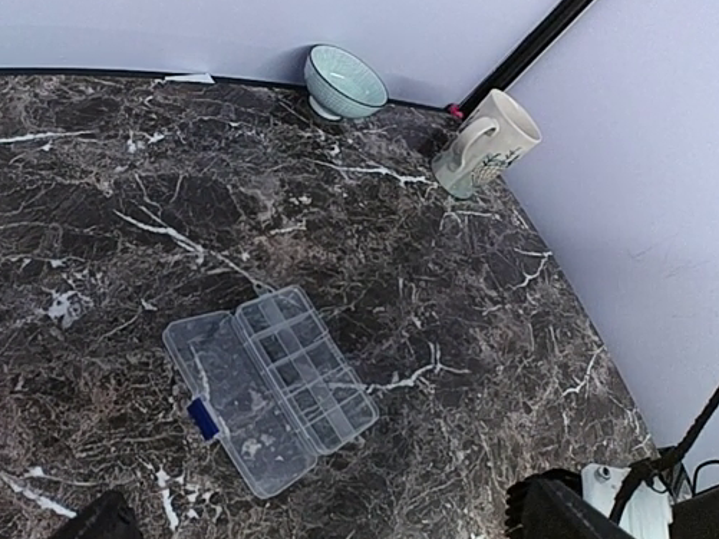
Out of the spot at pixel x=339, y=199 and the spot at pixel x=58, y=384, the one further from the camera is the spot at pixel x=339, y=199.
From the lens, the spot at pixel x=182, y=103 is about 45.7 centimeters away.
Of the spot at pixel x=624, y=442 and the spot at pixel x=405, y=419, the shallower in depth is the spot at pixel x=405, y=419.
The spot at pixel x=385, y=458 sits 37.7 centimeters from the camera.
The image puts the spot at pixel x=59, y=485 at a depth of 22.9 centimeters.
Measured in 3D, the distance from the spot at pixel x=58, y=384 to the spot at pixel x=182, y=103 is 31.1 centimeters.
